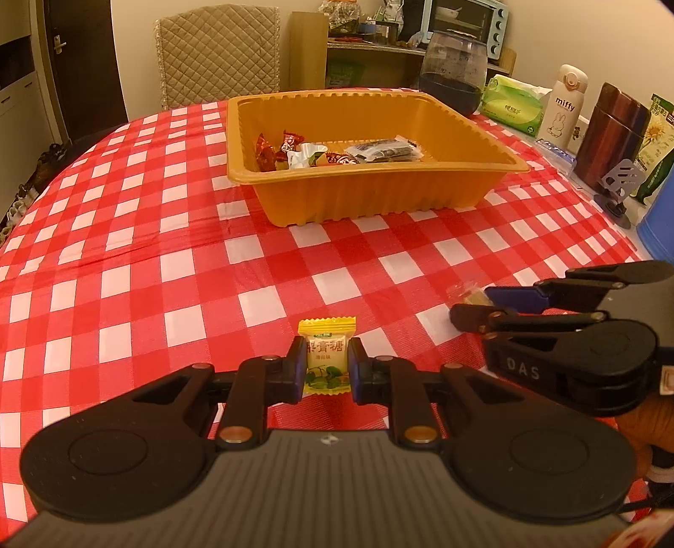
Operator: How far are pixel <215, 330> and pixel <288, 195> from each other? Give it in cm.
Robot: About 10.7 centimeters.
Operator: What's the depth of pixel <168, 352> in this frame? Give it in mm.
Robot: About 175 millimeters.
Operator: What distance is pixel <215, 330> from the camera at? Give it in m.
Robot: About 0.191 meters.
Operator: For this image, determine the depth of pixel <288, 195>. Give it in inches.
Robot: About 8.7 inches.
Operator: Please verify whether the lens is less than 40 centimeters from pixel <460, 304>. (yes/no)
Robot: Yes.
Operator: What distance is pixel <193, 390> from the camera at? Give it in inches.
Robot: About 3.0 inches.
